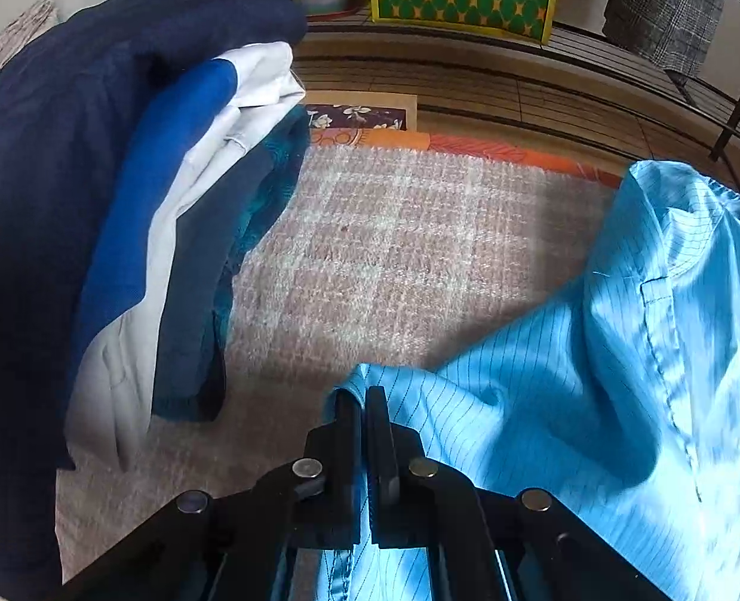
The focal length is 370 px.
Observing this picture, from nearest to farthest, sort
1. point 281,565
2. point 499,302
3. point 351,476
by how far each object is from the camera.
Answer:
point 281,565 < point 351,476 < point 499,302

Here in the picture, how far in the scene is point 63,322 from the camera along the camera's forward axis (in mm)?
90

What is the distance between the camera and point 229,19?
0.491ft

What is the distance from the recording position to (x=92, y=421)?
0.109m

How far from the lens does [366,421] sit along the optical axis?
10.5cm

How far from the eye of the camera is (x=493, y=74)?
803 mm

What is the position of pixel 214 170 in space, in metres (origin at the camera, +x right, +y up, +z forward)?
(-0.076, 0.064, 0.162)

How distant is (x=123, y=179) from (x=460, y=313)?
17.1 centimetres

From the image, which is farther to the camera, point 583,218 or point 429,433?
point 583,218

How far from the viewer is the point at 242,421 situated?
17.5 centimetres

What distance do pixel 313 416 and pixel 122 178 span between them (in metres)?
0.138

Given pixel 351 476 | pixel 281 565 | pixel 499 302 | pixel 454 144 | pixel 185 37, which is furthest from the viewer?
pixel 454 144

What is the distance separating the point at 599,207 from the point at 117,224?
0.282 metres

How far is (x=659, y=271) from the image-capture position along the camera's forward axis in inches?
6.20

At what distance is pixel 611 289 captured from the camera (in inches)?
6.40

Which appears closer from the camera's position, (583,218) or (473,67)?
(583,218)

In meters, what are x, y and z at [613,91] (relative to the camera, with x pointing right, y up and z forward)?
(0.728, 0.614, 0.779)

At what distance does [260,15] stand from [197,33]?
7.4 centimetres

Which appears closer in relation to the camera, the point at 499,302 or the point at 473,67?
the point at 499,302

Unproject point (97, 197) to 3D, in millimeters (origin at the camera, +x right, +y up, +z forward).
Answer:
(-94, 36, 99)

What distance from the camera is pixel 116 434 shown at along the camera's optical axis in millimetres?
117

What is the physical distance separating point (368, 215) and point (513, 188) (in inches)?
4.05

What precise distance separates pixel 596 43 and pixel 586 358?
0.827 m
